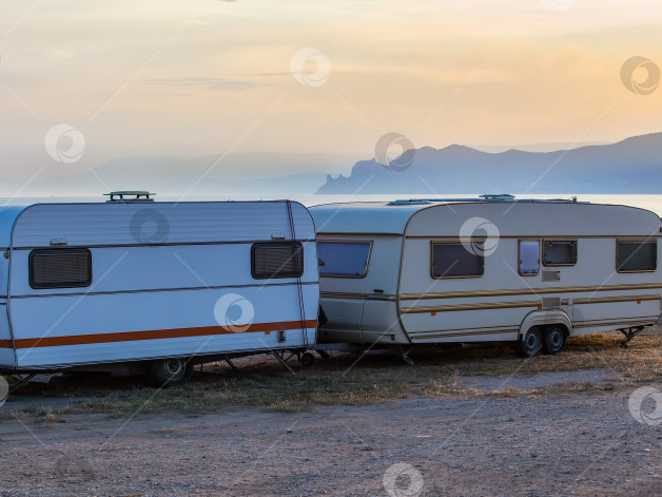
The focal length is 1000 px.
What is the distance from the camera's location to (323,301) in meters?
15.8

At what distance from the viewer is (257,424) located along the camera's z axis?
35.1 ft

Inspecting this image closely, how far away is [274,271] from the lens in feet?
45.4

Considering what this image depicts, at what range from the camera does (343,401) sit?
12116mm

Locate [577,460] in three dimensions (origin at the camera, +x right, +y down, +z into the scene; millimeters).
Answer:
(2149, 1852, 8836)

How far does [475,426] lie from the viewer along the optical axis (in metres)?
10.4

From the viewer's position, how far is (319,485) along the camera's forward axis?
7905mm

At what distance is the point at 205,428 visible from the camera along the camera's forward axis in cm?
1041

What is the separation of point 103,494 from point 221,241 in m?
6.22

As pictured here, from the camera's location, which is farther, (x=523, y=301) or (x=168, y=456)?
(x=523, y=301)

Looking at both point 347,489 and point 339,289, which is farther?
point 339,289

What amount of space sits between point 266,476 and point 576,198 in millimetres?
11041

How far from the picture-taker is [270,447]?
9369 millimetres

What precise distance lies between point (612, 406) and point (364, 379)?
3.65 m

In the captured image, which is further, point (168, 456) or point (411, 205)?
point (411, 205)

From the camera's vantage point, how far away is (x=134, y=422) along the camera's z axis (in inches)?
423

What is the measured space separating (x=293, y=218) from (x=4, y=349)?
14.2 feet

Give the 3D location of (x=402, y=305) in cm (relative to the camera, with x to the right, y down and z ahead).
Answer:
(106, 85, 1498)

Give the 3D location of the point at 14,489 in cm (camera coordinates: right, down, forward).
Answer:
(-245, 186, 765)

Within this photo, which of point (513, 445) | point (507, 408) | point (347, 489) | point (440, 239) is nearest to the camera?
point (347, 489)

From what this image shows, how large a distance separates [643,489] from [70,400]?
23.5ft

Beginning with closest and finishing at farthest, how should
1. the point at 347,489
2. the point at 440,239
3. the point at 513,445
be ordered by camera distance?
the point at 347,489
the point at 513,445
the point at 440,239

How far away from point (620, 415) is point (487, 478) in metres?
3.40
